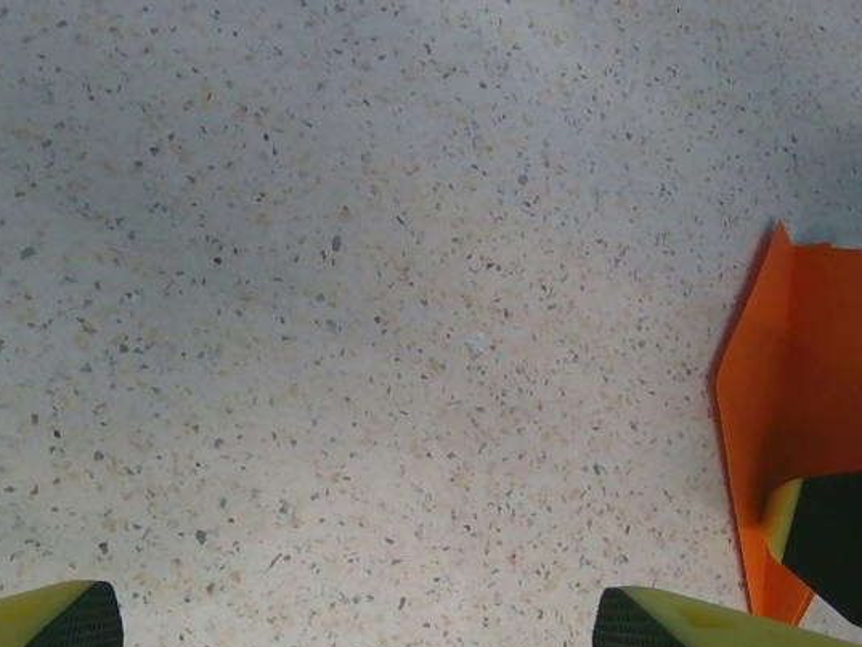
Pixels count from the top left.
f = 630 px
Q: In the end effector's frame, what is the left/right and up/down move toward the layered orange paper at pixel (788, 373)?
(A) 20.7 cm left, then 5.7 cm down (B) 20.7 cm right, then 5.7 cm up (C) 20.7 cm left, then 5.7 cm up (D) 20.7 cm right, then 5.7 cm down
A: D
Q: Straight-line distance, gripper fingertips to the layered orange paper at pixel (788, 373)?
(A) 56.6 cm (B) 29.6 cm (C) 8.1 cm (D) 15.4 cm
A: B
